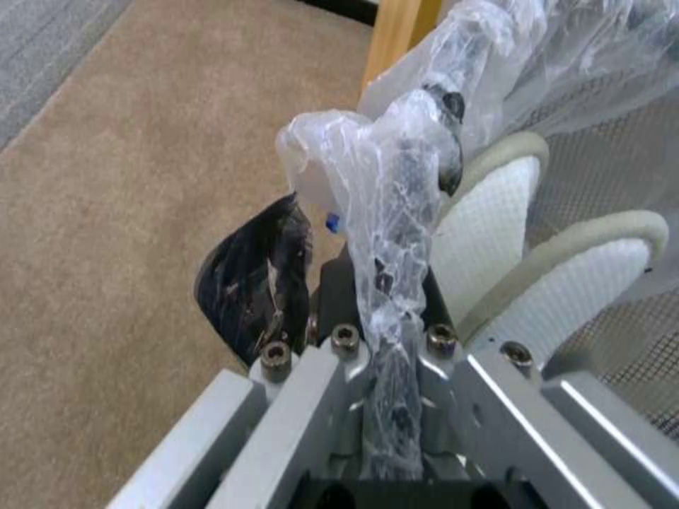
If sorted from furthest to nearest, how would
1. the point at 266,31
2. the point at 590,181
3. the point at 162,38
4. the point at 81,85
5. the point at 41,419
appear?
the point at 266,31 > the point at 162,38 > the point at 81,85 > the point at 41,419 > the point at 590,181

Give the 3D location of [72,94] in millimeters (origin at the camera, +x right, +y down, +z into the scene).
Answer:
(-454, -206, 579)

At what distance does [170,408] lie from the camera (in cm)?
37.9

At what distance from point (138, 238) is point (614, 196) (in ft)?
1.670

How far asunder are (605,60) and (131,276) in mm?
489

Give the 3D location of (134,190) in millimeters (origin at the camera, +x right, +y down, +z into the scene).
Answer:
(-303, -73, 507)

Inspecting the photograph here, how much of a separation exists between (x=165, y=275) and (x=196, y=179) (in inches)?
5.50

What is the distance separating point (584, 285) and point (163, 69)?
2.417ft

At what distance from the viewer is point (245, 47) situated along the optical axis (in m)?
0.757

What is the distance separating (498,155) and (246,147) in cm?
52.7

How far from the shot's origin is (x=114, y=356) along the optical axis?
39.2 cm

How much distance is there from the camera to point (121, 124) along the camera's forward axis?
0.566 meters

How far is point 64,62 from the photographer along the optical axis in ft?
2.021

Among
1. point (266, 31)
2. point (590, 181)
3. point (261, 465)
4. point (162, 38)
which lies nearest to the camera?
point (261, 465)

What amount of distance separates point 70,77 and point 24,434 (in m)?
0.480

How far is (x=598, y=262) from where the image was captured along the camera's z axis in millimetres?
139

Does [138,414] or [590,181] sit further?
[138,414]

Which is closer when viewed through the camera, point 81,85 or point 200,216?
point 200,216

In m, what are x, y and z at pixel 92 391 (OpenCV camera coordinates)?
(-0.268, 0.110, 0.369)

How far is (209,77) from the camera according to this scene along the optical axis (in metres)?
0.677

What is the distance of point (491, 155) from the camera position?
0.137 metres

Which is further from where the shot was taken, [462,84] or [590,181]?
[590,181]

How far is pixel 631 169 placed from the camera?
156 mm
